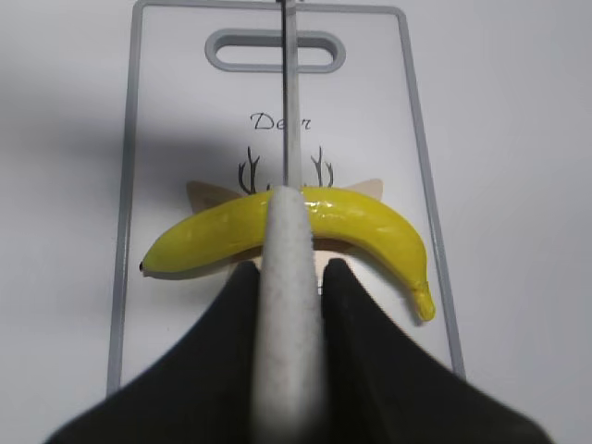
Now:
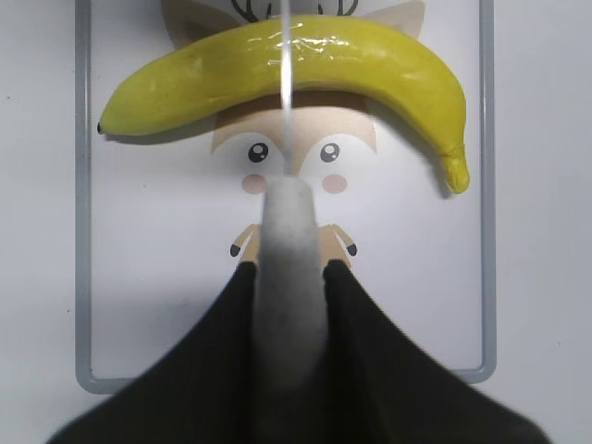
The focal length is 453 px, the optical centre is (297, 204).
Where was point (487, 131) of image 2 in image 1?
[446, 272]
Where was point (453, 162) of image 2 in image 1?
[420, 295]
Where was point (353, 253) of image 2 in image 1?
hidden
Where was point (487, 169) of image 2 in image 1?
[449, 302]
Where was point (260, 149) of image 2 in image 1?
hidden
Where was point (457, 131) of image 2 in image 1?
[421, 271]
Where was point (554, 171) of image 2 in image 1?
[503, 304]
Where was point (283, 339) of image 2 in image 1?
moved
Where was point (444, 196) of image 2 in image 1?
[417, 324]
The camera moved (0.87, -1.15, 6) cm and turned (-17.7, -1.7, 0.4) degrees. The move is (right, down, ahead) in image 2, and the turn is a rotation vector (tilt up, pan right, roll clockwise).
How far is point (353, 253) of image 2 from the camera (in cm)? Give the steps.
Same point in image 1: hidden, so can't triangulate
Depth ~ 24.0 cm
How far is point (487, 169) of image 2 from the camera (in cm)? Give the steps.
Same point in image 1: (449, 302)
Lens distortion: small
With the camera's turn undone = (449, 302) rotated by (17.7, 1.7, -0.4) degrees = (462, 160)
Shift in x = 462 - 487 = -25 px
Pixels from centre = 462 - 297 = 165 px
Depth = (focal length * move right - pixels from centre * move ahead) / shift = (453 * 0.87 - 165 * 6) / (-25) = (394.11 - 990) / (-25) = -595.89 / (-25) = 23.8 cm
